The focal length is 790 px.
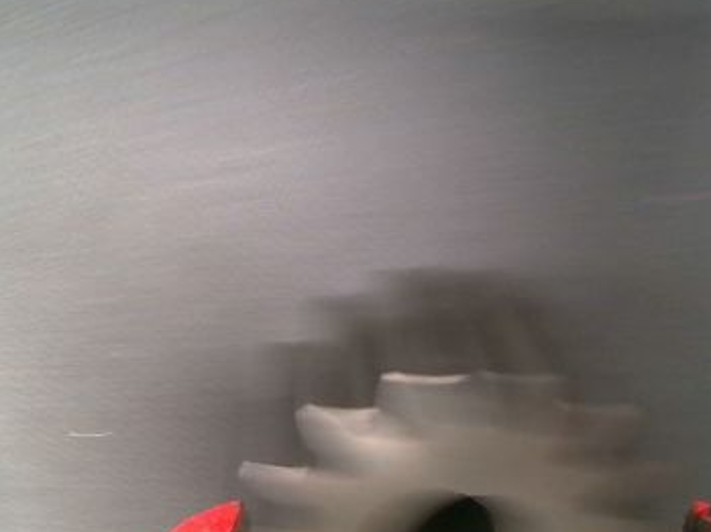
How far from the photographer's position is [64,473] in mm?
101

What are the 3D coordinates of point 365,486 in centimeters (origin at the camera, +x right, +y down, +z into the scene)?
(0.1, 2.3, 7.9)

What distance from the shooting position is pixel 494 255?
9.1cm

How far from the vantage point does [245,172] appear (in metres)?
0.086

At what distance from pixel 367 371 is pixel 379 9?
40mm

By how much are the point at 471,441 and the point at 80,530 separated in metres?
0.059

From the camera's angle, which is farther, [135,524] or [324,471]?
[135,524]

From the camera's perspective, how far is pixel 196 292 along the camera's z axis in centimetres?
9.1

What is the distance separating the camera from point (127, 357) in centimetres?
9.4

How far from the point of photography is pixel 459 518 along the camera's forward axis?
3.21 inches

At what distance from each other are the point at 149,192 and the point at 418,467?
0.135ft

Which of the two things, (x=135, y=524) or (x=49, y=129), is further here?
(x=135, y=524)

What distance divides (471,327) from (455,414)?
0.018 meters

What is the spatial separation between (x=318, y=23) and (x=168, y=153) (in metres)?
0.021

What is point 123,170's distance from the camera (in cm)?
8.6

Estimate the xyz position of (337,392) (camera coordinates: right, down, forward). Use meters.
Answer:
(-0.002, 0.015, 0.094)

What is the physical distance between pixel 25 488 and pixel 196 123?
2.11 inches

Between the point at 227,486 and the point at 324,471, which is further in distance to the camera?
the point at 227,486

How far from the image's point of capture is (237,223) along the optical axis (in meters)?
0.089

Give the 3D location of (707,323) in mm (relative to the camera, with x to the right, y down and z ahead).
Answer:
(45, 7, 96)

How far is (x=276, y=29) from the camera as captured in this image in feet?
0.265
